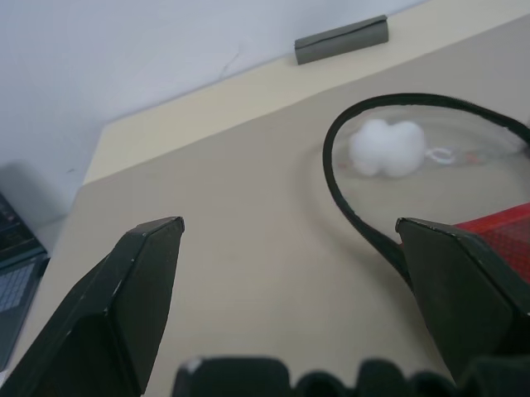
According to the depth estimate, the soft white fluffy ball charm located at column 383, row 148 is 25.0 cm from the camera.
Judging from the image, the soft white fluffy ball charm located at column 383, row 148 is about 5.8 cm long.
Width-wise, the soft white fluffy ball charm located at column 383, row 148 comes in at 4.0 cm.
